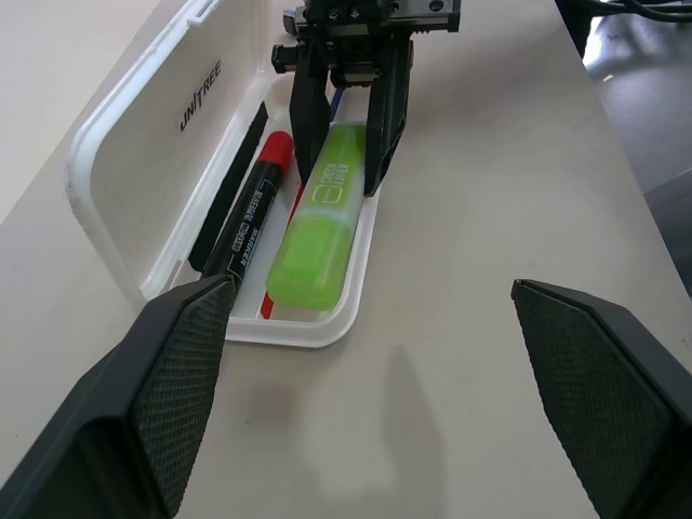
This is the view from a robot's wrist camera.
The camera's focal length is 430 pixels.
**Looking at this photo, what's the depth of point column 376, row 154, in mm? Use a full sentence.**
The estimated depth of point column 376, row 154 from the camera is 193 mm.

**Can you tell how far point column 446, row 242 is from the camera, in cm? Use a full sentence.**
The camera sees point column 446, row 242 at a depth of 19.8 cm.

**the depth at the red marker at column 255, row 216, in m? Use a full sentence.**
Relative to the camera, the red marker at column 255, row 216 sits at a depth of 0.213 m.

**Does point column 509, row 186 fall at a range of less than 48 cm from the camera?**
yes

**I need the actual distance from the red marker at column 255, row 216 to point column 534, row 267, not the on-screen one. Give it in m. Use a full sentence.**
The direct distance between the red marker at column 255, row 216 and point column 534, row 267 works out to 0.131 m.

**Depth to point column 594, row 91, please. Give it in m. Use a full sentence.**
From where the picture was taken, point column 594, row 91 is about 0.248 m away.

